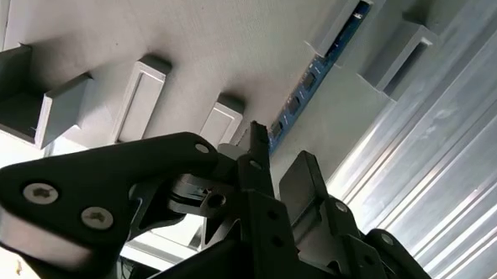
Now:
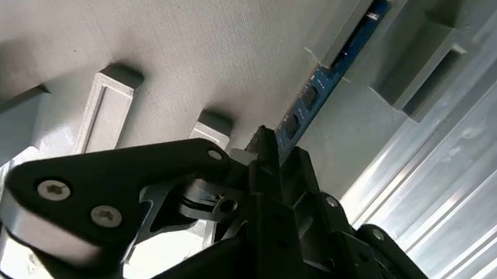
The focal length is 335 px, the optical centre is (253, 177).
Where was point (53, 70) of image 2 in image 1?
[98, 59]
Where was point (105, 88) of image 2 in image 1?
[142, 74]
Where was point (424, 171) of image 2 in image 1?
[405, 147]
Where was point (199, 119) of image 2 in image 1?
[218, 100]
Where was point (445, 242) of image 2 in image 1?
[426, 211]
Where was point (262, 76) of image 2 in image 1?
[270, 65]
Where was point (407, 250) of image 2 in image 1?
[393, 219]
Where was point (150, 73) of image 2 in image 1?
[178, 62]
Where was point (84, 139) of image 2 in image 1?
[122, 117]
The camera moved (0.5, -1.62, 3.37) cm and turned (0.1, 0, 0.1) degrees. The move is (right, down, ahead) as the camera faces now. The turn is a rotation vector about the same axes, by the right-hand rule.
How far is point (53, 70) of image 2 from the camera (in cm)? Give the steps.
Match in image 1: (98, 59)
Lens distortion: small
With the camera's turn undone = (98, 59) rotated by (-0.1, 0, -0.1) degrees = (98, 60)
Parallax in x = 98 - 53 = 45 px
Pixels from centre = 98 - 253 = -155 px
Depth = (focal length * move right - pixels from centre * move ahead) / parallax = (335 * 0.5 - (-155) * 3.37) / 45 = (167.5 - (-522.35)) / 45 = 689.85 / 45 = 15.3 cm
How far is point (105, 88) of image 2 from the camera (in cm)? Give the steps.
Match in image 1: (142, 74)
Lens distortion: small
With the camera's turn undone = (142, 74) rotated by (-0.1, 0, -0.1) degrees = (142, 75)
Parallax in x = 142 - 105 = 37 px
Pixels from centre = 142 - 253 = -111 px
Depth = (focal length * move right - pixels from centre * move ahead) / parallax = (335 * 0.5 - (-111) * 3.37) / 37 = (167.5 - (-374.07)) / 37 = 541.57 / 37 = 14.6 cm
